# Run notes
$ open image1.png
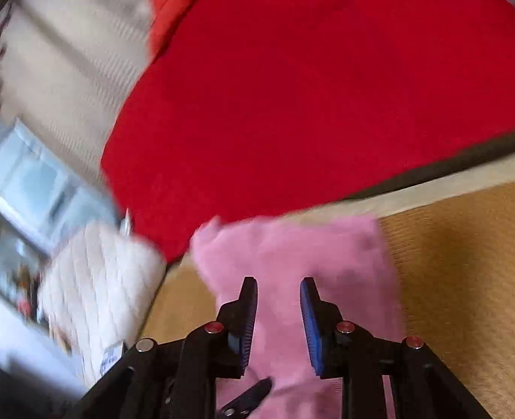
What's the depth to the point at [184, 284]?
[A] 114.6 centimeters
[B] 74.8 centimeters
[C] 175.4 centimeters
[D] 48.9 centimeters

[D] 48.9 centimeters

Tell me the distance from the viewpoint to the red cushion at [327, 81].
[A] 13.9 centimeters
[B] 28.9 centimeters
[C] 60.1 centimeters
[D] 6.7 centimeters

[B] 28.9 centimeters

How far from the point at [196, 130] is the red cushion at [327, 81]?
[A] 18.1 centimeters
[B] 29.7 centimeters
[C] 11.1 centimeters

[B] 29.7 centimeters

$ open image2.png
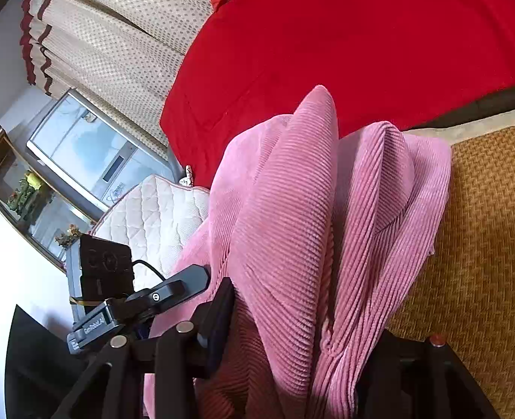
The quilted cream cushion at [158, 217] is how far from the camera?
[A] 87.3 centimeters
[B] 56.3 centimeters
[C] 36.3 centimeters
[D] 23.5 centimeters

[A] 87.3 centimeters

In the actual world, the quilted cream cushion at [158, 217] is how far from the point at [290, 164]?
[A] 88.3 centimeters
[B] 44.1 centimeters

[A] 88.3 centimeters

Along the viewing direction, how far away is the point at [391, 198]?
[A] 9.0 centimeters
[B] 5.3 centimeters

[A] 9.0 centimeters

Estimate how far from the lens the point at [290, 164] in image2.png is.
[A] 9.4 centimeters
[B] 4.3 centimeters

[A] 9.4 centimeters

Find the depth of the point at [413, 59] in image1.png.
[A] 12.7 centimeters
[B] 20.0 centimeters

[B] 20.0 centimeters

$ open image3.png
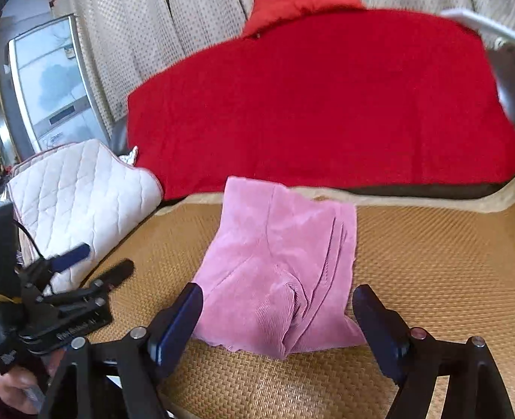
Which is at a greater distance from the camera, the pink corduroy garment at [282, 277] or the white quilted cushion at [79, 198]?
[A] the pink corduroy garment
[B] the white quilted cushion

[B] the white quilted cushion

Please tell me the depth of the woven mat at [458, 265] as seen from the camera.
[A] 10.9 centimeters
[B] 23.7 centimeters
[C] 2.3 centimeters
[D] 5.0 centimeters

[B] 23.7 centimeters

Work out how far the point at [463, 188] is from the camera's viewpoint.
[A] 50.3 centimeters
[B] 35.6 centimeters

[B] 35.6 centimeters

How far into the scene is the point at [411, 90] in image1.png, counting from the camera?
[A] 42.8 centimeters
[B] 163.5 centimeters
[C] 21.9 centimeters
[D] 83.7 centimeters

[C] 21.9 centimeters

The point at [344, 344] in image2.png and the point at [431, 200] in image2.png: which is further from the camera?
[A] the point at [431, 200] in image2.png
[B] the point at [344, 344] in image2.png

[A] the point at [431, 200] in image2.png

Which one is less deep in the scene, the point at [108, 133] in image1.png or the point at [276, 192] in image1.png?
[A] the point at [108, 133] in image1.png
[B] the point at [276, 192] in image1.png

[B] the point at [276, 192] in image1.png

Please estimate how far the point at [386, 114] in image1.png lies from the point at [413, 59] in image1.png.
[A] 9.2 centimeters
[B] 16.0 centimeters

[A] 9.2 centimeters

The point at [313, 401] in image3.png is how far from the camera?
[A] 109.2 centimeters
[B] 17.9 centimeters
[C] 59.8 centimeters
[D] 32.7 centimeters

[B] 17.9 centimeters

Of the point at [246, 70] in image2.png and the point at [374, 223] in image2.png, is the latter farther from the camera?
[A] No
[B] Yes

[A] No

